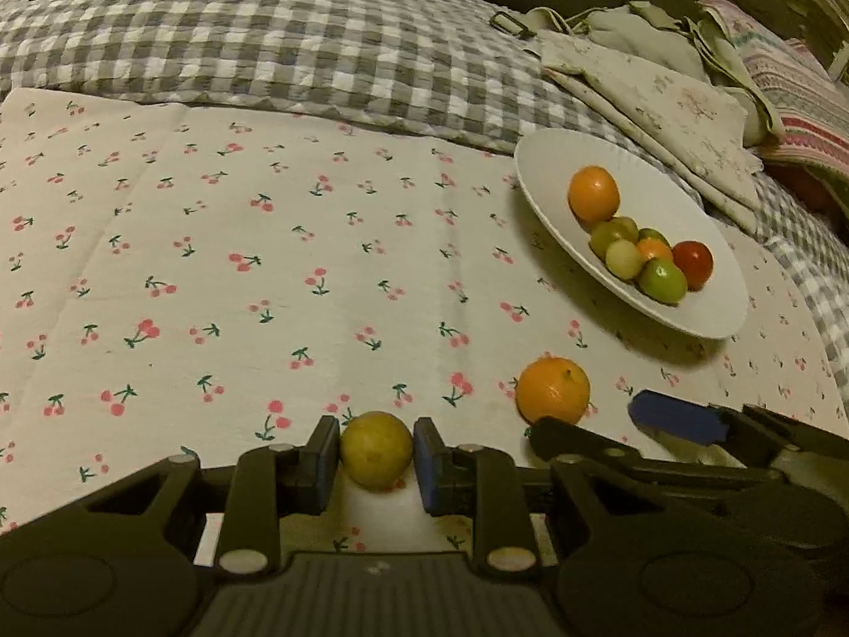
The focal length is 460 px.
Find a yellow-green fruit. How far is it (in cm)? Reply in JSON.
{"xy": [375, 450], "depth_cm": 14.6}
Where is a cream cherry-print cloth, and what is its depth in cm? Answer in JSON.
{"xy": [200, 276], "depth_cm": 22.0}
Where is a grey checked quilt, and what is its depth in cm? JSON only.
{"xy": [260, 43], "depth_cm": 30.4}
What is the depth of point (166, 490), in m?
0.078
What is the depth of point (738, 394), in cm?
25.0
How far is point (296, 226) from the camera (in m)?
0.255
